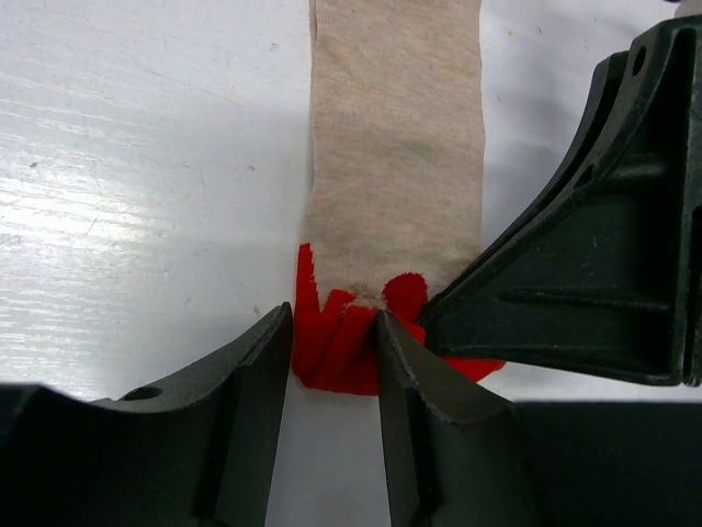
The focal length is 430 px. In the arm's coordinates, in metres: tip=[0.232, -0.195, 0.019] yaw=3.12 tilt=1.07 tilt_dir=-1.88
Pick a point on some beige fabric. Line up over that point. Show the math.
Beige fabric: pixel (393, 209)
Spot straight below the gripper: (332, 317)
Offset right in the image ≈ 0.030 m
Offset up in the image ≈ 0.044 m
Image right, in the arm's axes = (cos(yaw), sin(yaw)) = (cos(3.12), sin(3.12)) = (-1.000, 0.022)
Image up, in the arm's axes = (-sin(yaw), cos(yaw)) = (-0.022, -1.000)
Move = offset right × image right + offset up × image up = 0.030 × (-1.000, 0.022) + 0.044 × (-0.022, -1.000) = (-0.031, -0.043) m
Goal = tip + move = (0.232, -0.195) + (-0.031, -0.043) = (0.201, -0.238) m
Length of the move = √((-0.031)² + (-0.043)²) = 0.053 m
Already lined up (within 0.02 m)? 0.053 ≥ 0.02, so no
